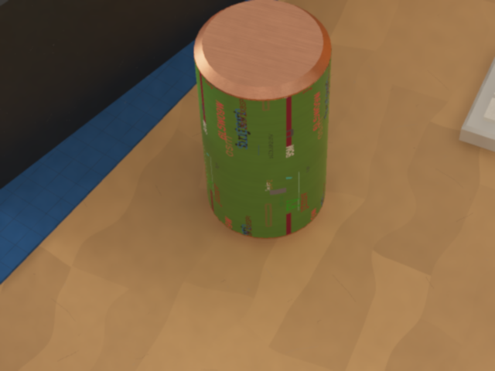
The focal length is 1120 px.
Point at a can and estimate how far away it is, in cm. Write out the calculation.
Position in the image: (264, 116)
Edges: (200, 119), (328, 119)
Span in pixels = 328 - 200 = 128 px
Physical span ≈ 6.4 cm
Distance from the camera = focal length * physical span / span in pixels = 1120 * 6.4 / 128 = 56.0 cm
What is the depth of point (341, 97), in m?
0.675
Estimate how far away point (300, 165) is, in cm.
56.7
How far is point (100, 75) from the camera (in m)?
0.650
